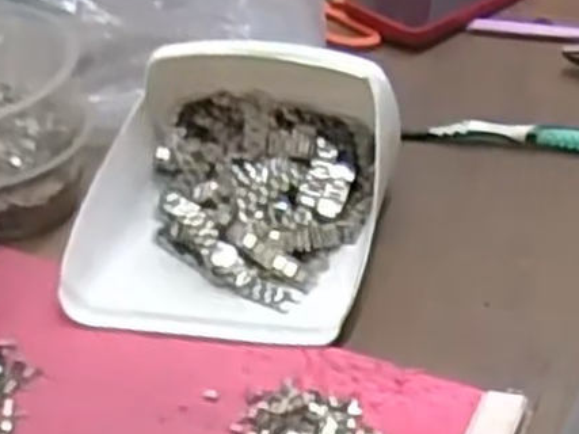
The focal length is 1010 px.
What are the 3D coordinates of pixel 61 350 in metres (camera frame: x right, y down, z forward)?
(-0.106, 0.066, 0.536)

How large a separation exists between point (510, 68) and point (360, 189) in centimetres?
20.2

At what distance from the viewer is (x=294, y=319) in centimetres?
53.5

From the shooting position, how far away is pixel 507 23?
76.4 cm

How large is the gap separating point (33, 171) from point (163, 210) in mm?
69

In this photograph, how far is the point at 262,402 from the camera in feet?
1.608

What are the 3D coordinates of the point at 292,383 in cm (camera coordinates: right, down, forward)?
(0.3, 8.0, 49.9)

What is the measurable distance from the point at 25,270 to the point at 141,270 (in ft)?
0.192

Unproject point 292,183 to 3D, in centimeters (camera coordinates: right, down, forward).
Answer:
(0.4, -1.8, 58.8)

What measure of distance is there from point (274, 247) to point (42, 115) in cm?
15.8

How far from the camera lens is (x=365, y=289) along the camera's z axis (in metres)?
0.554

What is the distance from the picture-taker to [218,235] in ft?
1.871

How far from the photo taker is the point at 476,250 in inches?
22.90

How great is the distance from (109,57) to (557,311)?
1.167 feet

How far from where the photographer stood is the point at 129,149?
0.629m

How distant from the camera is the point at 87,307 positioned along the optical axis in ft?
1.809

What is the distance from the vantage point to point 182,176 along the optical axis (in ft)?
2.008
